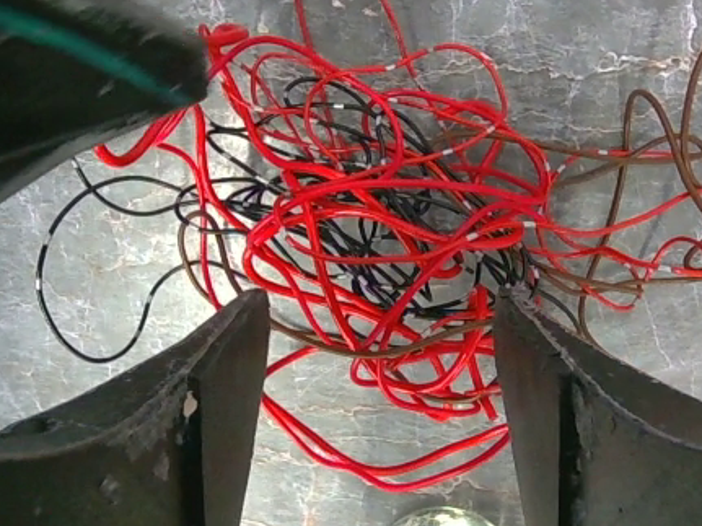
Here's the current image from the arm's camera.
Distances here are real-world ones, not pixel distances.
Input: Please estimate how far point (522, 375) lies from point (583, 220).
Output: 9.9 centimetres
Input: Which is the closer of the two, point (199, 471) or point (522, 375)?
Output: point (199, 471)
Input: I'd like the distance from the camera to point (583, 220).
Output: 20.1 centimetres
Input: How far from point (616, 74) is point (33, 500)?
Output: 18.7 centimetres
